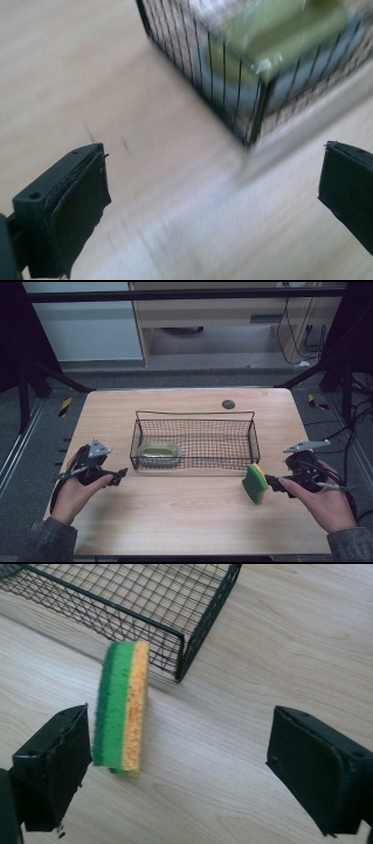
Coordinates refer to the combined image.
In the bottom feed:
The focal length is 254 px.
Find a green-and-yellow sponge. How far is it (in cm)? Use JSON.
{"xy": [121, 706], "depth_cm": 13.6}
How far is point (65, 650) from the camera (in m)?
0.261
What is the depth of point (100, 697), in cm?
14.0
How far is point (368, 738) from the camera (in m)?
0.228
